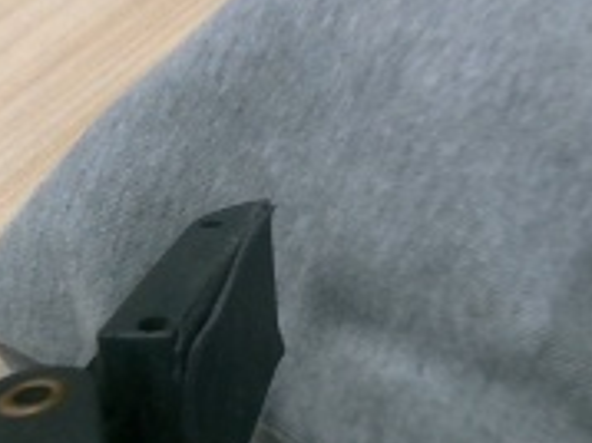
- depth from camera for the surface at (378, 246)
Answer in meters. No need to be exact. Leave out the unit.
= 0.12
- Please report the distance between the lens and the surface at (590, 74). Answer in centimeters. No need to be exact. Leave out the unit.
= 15
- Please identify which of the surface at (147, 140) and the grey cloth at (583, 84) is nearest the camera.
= surface at (147, 140)
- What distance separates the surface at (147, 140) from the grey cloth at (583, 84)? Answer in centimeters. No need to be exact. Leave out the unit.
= 9
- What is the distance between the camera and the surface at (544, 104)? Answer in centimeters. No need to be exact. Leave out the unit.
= 14
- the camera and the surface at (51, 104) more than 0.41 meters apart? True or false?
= False
